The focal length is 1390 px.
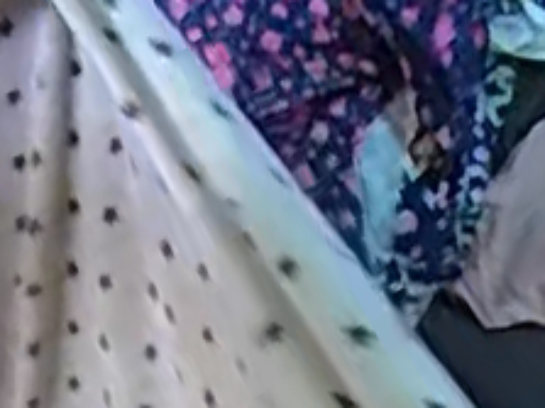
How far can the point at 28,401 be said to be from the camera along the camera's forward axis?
514 millimetres

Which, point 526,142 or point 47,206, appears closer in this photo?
point 47,206

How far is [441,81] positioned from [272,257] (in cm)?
51.6

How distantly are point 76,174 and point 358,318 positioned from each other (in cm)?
18.4

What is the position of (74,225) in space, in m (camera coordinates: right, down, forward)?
(-0.070, 0.008, 0.492)

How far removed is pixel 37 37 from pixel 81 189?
56mm

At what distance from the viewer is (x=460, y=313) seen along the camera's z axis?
83.3cm

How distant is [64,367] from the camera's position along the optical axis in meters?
0.515

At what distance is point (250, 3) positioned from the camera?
2.768ft

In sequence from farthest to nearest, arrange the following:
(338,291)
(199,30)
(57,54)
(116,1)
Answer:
(199,30)
(57,54)
(116,1)
(338,291)

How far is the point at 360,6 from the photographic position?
0.852 m

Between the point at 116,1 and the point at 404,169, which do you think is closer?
the point at 116,1

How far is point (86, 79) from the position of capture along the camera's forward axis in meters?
0.468

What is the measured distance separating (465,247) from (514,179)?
5.9 cm

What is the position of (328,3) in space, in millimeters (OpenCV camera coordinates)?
(33, -120, 855)

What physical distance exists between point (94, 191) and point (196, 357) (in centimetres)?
7.1

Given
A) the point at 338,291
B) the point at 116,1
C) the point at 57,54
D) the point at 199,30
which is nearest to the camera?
the point at 338,291

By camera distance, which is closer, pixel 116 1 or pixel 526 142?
pixel 116 1

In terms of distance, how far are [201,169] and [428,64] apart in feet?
1.587

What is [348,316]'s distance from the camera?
12.82 inches

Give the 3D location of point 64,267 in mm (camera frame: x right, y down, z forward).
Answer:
(-75, 23, 498)

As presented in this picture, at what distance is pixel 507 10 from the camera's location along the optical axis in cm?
92.4

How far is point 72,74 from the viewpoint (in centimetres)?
47.0
